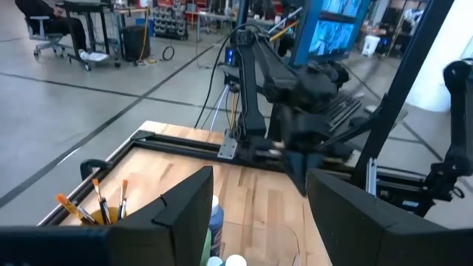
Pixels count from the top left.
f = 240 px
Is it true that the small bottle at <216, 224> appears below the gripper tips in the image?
yes
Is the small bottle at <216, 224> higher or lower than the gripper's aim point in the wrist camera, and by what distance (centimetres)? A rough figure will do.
down by 22cm
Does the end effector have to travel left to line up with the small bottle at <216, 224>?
yes
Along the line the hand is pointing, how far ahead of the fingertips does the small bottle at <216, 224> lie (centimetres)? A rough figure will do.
23cm
